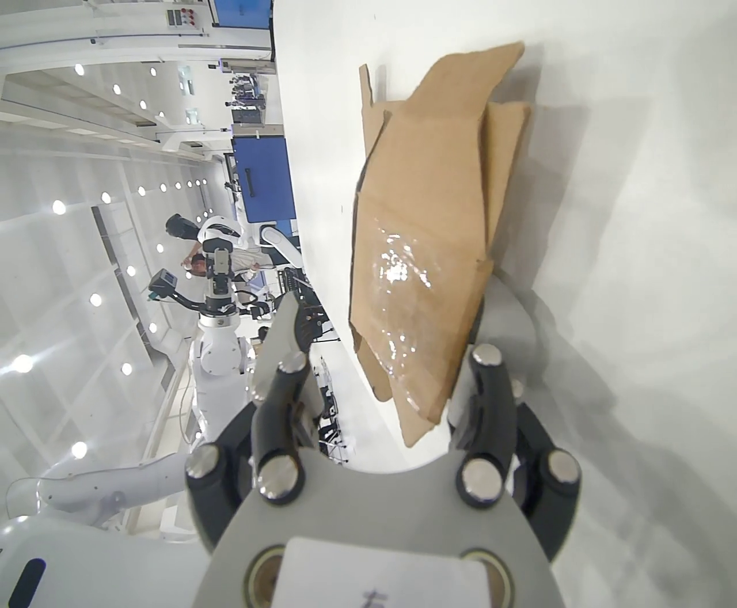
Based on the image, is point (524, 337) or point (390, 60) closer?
point (524, 337)

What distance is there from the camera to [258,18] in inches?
172.25

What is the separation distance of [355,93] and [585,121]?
19.7 cm

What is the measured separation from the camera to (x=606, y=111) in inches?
2.72

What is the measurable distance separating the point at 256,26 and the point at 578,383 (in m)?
6.77

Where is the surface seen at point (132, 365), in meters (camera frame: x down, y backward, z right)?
(1.235, -4.340, -4.111)

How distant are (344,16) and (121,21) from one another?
20.049 feet

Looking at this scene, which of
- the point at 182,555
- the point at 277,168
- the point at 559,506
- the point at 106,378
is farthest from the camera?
the point at 106,378

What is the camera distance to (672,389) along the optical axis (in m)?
0.07

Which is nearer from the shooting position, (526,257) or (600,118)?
(600,118)

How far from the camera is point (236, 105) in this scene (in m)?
5.39

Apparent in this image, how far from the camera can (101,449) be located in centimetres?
352.6

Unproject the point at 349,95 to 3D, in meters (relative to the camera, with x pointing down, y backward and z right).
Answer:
(-0.167, -0.230, -0.024)

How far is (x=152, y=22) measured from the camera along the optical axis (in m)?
3.56

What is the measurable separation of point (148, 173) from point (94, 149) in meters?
1.40

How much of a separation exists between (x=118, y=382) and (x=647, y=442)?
19.287 ft

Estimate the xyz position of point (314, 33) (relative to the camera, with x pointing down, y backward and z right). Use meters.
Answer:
(-0.296, -0.300, -0.074)

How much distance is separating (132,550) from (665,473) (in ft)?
2.08

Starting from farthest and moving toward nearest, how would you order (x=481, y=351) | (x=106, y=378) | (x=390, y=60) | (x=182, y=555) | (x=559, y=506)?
(x=106, y=378) → (x=182, y=555) → (x=390, y=60) → (x=481, y=351) → (x=559, y=506)

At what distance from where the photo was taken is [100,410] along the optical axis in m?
3.63

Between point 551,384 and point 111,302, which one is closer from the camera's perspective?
point 551,384

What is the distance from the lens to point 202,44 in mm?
4131

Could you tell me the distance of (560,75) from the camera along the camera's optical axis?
7.8 centimetres
